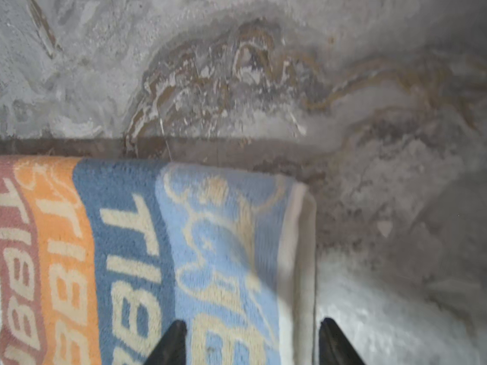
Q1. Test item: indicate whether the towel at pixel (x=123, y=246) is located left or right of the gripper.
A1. left

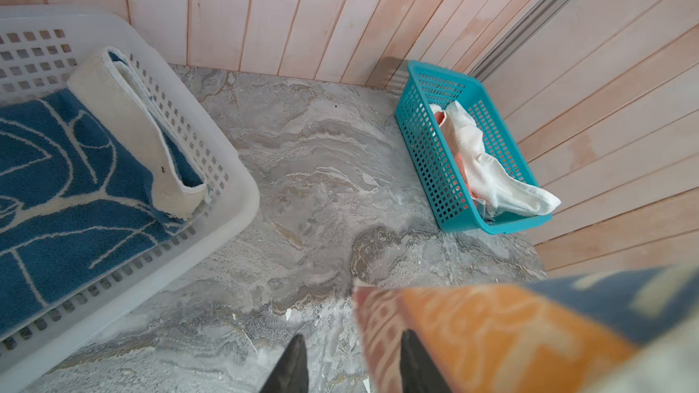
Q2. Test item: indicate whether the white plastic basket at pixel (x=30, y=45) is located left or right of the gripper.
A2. left

